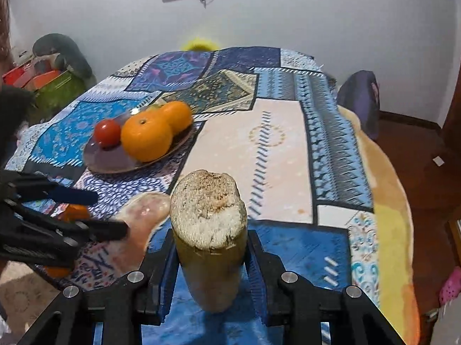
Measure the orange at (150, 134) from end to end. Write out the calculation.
True size: about 6.3 cm
Opposite edges: (122, 146), (170, 126)
Size in the image = sqrt((170 - 122)^2 + (146 - 126)^2) = 52 px
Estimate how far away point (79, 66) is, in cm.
126.2
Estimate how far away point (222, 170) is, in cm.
27.5
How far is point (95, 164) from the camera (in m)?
0.307
